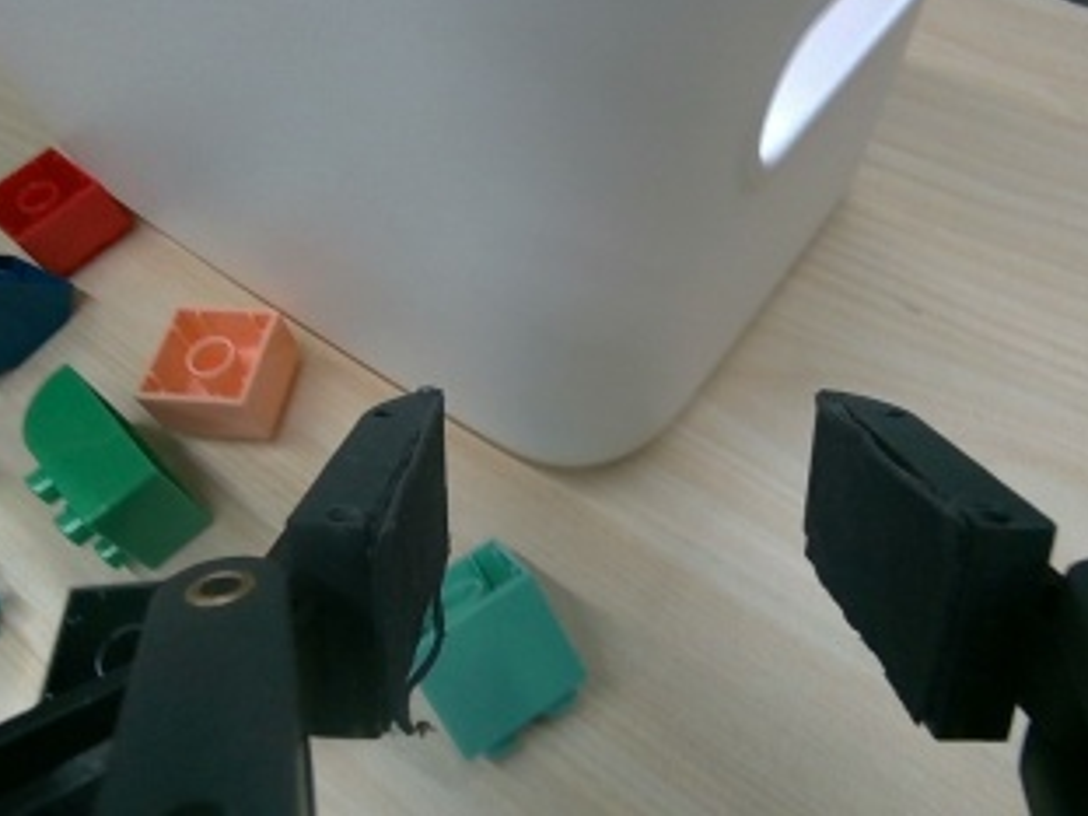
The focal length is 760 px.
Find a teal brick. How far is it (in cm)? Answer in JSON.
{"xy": [502, 653], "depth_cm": 15.9}
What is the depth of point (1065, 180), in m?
0.259
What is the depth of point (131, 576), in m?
0.198
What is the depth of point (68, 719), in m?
0.062
